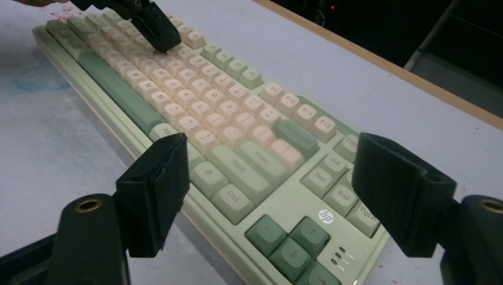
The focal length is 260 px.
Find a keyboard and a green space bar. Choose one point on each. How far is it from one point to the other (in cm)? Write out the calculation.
Keyboard: pixel (274, 208), depth ~ 16.6 cm
Green space bar: pixel (141, 114), depth ~ 19.5 cm
Gap across the image ~ 11.7 cm
Depth gap = 19.5 - 16.6 = 2.9 cm
Total distance = sqrt(gap across the image**2 + depth gap**2) = sqrt(11.7**2 + 2.9**2) = 12.1 cm
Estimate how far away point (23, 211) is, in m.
0.16
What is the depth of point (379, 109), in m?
0.32
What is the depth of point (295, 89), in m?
0.32
